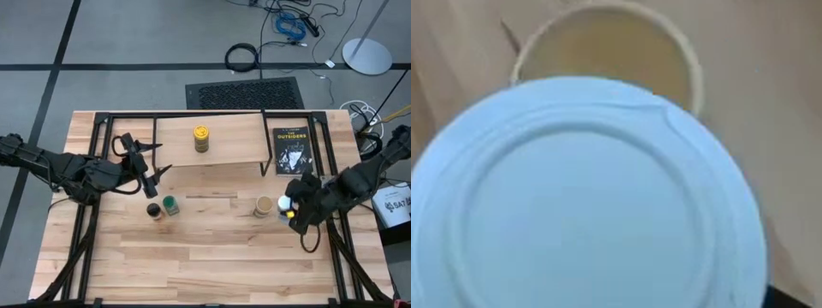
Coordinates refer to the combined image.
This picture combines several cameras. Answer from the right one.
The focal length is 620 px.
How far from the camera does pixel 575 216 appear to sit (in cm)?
7.2

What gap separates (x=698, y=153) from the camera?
0.08 m

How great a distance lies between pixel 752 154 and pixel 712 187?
0.740 feet

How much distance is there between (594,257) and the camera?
0.230 feet

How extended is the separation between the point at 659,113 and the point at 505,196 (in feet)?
0.07

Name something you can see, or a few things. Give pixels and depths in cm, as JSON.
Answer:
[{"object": "white-lidded jar", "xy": [581, 255], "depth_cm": 7.0}]

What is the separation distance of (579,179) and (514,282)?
1.4cm

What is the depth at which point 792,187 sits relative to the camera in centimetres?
29.4

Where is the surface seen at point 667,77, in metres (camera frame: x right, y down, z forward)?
(0.014, -0.023, 0.189)

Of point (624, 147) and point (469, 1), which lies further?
point (469, 1)

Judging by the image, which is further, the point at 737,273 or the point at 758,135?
the point at 758,135

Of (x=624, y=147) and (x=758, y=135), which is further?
(x=758, y=135)

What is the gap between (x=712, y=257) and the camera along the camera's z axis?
0.237ft

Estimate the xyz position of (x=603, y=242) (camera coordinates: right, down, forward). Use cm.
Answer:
(-0.2, 1.0, 7.1)

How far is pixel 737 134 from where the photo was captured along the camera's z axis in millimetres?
298

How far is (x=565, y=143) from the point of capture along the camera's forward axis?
7.5 centimetres

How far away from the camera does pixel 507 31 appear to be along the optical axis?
307mm

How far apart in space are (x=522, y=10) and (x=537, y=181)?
25.1 centimetres
